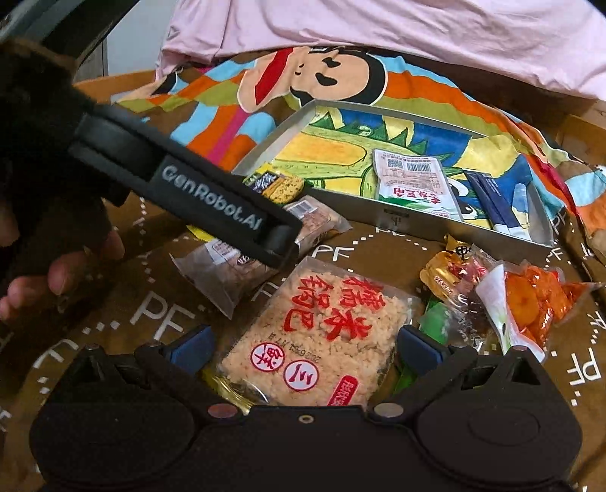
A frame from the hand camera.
Input: Give the depth of pixel (334, 391) relative to the camera. In m, please.
Output: 0.113
Input: Give the depth of pixel (311, 73) relative to the camera. In m, please.
Output: 0.469
Input: Give the depth of pixel (380, 183) relative to the camera. In m, please.
Output: 0.301
Input: Give the depth of pixel (293, 459) relative to the camera. In m, please.
Output: 0.043
Input: Give the depth of pixel (186, 106) relative to the camera. In m, please.
Output: 0.424
Input: Give the depth of pixel (287, 298) relative to the camera. In m, please.
Output: 0.153
Input: How much distance separates the camera from pixel (128, 274)? In m, please.
Output: 0.157
